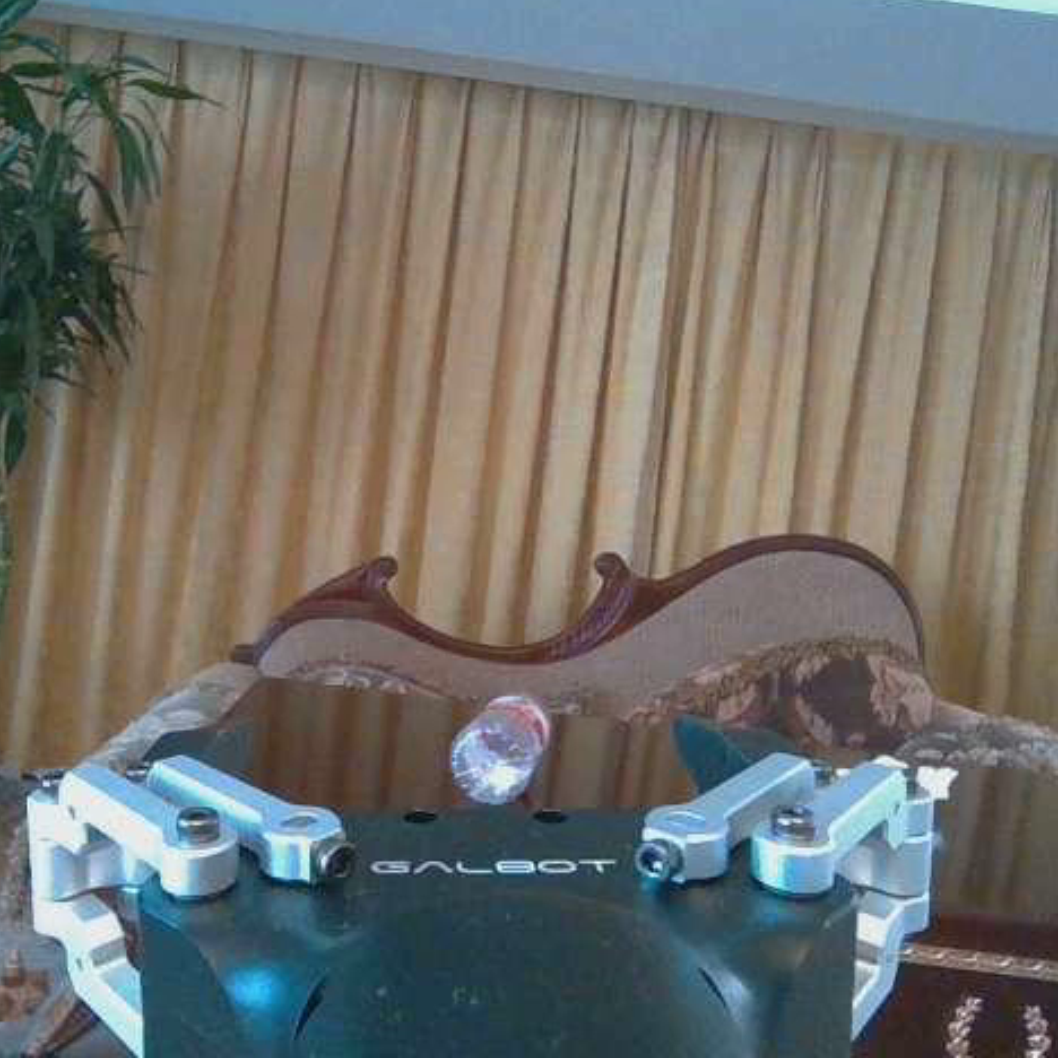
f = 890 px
Operator: Let's figure out how wide the bottle is. Answer in a sentence.
Robot: Edge to edge, the bottle spans 6.1 cm.
Operator: camera to the bottle distance pls
Answer in a sentence.
Robot: From the lens, the bottle is about 66.8 cm away.
